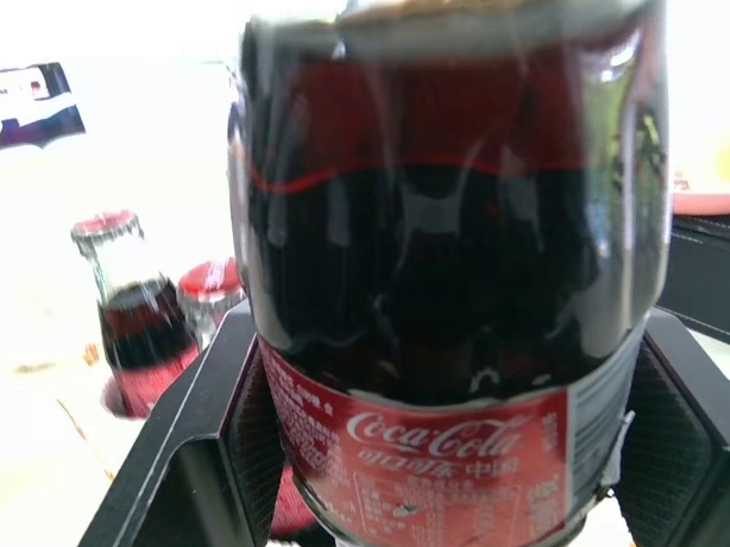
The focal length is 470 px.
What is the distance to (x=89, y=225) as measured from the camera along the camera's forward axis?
8.35 inches

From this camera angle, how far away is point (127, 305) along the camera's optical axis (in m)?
0.219

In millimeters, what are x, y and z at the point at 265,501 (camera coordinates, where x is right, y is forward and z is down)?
(-15, 69, 34)

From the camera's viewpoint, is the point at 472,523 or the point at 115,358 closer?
the point at 472,523

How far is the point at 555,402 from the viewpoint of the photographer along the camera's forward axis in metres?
0.053

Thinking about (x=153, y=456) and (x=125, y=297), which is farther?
(x=125, y=297)

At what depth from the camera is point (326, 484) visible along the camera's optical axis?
0.061 meters

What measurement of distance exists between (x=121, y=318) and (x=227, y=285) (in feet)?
0.276

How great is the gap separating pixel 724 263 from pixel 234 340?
399 millimetres

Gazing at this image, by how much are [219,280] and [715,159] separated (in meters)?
0.380

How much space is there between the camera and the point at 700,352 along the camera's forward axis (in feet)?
0.213

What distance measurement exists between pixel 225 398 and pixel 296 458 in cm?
1.3

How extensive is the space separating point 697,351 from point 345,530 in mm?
55

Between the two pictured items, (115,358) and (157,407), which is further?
(115,358)

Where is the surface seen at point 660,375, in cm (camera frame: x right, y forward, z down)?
(4.0, 6.3, 1.4)

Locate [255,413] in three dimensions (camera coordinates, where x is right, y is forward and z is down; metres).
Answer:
(-0.015, 0.064, 0.019)

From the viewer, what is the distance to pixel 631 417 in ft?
0.217

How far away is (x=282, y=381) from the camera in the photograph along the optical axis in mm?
59

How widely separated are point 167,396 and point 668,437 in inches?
2.60

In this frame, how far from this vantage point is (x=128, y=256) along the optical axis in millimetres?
218

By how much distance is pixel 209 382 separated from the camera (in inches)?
2.49
